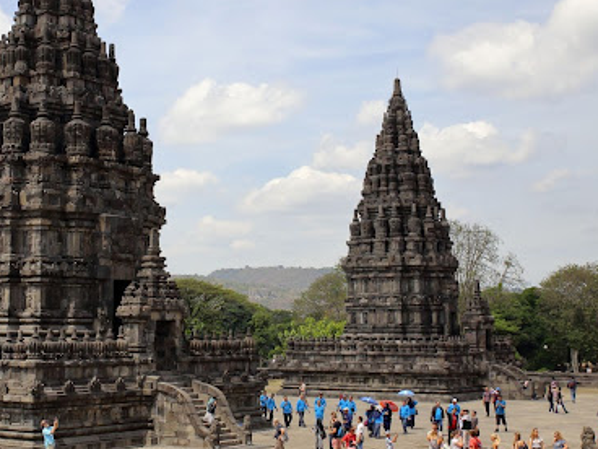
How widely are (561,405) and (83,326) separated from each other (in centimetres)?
2619

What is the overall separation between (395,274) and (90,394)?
35690mm

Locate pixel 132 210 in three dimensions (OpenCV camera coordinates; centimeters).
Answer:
(-748, -62, 4137)

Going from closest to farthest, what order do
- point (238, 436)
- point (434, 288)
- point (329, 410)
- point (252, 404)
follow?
point (238, 436), point (252, 404), point (329, 410), point (434, 288)

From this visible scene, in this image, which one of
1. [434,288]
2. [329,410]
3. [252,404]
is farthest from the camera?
[434,288]

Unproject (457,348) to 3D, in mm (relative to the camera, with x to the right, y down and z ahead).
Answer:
(9701, 7644, 58661)

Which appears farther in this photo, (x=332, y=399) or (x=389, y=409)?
(x=332, y=399)

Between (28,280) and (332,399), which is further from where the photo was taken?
(332,399)

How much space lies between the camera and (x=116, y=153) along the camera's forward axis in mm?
40747

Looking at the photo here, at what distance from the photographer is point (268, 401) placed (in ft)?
133

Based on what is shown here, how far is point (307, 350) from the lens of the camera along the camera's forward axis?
62697mm

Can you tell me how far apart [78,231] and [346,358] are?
26525 mm

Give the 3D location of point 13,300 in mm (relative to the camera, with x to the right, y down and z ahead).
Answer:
(-11801, 3145, 37788)

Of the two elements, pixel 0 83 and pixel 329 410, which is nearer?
pixel 0 83

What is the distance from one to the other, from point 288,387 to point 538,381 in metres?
16.8

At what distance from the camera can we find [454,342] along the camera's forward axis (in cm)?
5860

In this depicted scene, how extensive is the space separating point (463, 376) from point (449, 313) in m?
7.71

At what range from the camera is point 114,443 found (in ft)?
106

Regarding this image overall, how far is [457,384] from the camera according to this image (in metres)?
57.9

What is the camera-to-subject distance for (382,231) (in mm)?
65434

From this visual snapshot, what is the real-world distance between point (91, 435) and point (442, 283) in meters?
37.8

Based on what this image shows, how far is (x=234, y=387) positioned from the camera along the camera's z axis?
39327 mm

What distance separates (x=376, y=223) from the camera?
216ft
